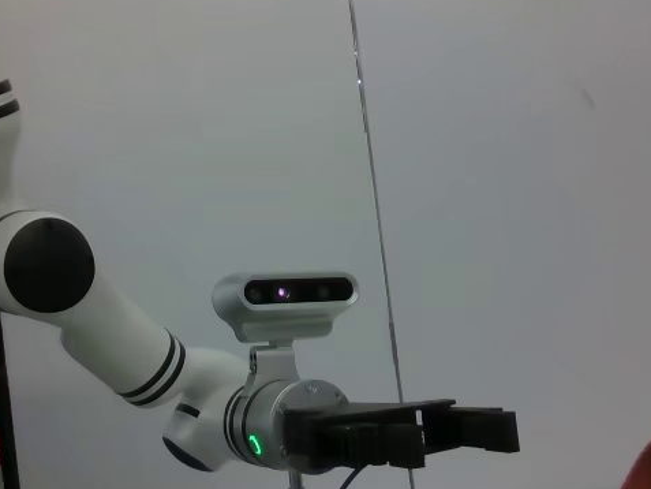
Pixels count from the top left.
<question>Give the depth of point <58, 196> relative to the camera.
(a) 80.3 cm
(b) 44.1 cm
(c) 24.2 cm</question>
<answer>(a)</answer>
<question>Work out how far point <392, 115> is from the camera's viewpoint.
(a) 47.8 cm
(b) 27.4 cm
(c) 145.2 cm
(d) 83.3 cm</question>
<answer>(d)</answer>
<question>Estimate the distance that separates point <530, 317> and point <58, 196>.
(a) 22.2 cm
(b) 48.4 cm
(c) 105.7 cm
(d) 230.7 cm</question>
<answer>(b)</answer>
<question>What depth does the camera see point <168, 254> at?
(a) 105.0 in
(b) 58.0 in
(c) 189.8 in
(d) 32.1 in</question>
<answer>(d)</answer>
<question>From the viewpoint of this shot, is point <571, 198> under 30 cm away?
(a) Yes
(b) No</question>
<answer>(b)</answer>
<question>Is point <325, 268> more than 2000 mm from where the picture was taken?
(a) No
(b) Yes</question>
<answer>(a)</answer>
